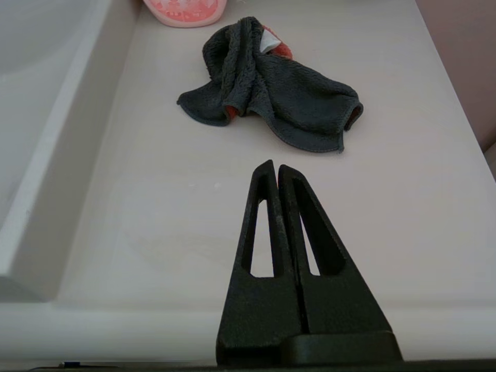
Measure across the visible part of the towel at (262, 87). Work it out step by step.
Physical span ≈ 16.7 cm
Edges: (203, 57), (346, 131)
Apparent span = √((346 - 203)² + (131 - 57)²) = 161 px
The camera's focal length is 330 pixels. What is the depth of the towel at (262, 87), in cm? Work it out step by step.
Depth = focal length × physical span / apparent span = 330 × 16.7 / 161 = 34.2 cm
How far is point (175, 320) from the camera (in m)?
0.240
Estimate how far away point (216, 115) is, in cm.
33.2
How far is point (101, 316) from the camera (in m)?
0.242
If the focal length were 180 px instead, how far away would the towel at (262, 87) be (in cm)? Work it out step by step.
Depth = focal length × physical span / apparent span = 180 × 16.7 / 161 = 18.7 cm
